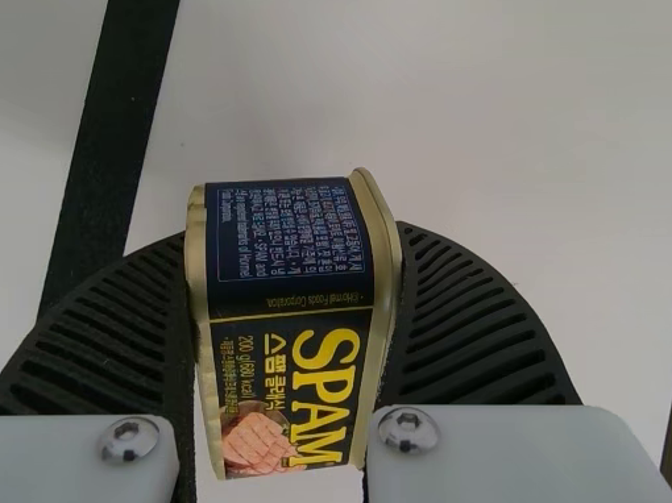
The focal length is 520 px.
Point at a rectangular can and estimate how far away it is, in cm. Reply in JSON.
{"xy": [289, 311], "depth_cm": 10.7}
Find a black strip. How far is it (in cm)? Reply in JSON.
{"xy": [129, 113], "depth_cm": 19.0}
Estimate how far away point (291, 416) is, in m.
0.125
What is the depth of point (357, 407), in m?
0.127
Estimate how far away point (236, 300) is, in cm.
10.4
